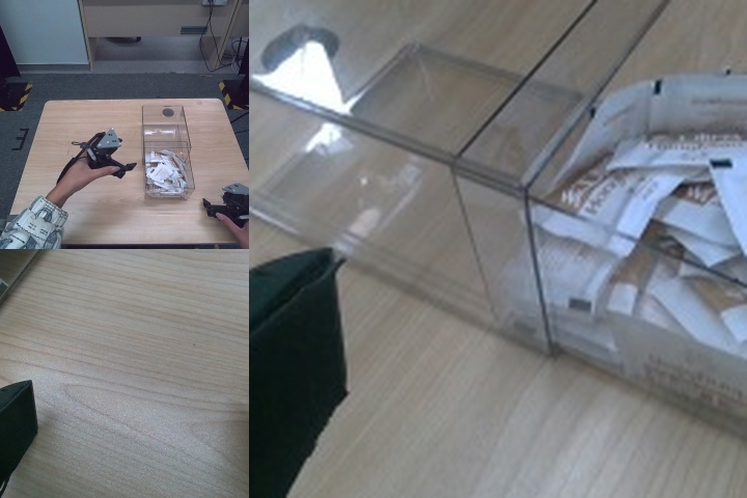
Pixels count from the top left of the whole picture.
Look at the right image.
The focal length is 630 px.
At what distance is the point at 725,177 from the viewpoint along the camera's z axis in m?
0.209

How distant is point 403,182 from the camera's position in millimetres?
214

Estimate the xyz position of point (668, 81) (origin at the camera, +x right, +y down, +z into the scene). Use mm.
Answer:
(69, -67, 245)

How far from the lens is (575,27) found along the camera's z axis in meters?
0.220

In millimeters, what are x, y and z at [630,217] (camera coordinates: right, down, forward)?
(50, -12, 229)

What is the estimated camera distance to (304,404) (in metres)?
0.083

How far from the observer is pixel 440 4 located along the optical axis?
358 mm

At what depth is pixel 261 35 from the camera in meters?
0.299

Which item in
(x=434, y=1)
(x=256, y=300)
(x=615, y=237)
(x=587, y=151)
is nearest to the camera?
(x=256, y=300)

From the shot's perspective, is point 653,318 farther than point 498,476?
No

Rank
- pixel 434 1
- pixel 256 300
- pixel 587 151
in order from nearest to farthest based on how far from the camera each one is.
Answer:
pixel 256 300
pixel 587 151
pixel 434 1

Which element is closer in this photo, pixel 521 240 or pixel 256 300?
pixel 256 300

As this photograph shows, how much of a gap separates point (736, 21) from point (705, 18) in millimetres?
16

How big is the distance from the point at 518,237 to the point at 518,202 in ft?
0.068

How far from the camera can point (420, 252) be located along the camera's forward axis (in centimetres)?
25.5

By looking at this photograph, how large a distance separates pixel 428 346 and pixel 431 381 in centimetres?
1.6

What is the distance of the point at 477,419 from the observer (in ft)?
0.827

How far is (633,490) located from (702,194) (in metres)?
0.114

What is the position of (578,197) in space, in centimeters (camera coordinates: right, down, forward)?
(3.2, -2.0, 24.3)

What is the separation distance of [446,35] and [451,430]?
0.238 metres

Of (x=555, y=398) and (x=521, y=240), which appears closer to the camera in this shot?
(x=521, y=240)

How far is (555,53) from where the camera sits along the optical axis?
21.4 centimetres

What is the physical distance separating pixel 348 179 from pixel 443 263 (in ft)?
0.163
